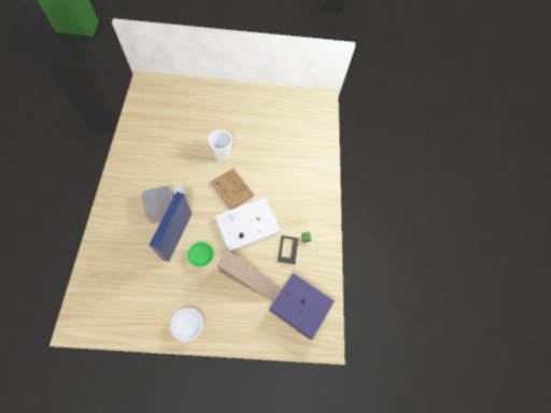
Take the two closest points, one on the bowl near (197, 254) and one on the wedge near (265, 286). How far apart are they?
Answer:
About 3.6 centimetres.
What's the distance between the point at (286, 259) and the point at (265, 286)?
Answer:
About 11.4 centimetres.
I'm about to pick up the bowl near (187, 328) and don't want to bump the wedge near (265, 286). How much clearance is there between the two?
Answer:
About 13.4 centimetres.
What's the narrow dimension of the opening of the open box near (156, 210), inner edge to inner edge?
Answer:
About 8.5 centimetres.
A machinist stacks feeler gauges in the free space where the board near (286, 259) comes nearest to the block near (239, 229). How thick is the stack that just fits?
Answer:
About 1.2 centimetres.
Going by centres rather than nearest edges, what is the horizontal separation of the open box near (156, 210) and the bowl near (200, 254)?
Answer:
About 23.1 centimetres.
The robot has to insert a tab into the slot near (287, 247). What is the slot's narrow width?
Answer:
About 3.0 centimetres.
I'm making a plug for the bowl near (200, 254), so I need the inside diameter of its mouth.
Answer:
About 7.8 centimetres.
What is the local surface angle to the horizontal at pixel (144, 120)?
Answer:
About 0 degrees.
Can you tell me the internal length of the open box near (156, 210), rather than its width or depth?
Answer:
About 9.8 centimetres.
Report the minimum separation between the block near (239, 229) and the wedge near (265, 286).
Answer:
About 1.9 centimetres.
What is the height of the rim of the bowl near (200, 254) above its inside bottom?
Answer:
About 1.7 centimetres.
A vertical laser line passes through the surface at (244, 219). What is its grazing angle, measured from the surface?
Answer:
About 90 degrees.
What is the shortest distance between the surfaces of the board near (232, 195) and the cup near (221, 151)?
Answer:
About 4.7 centimetres.
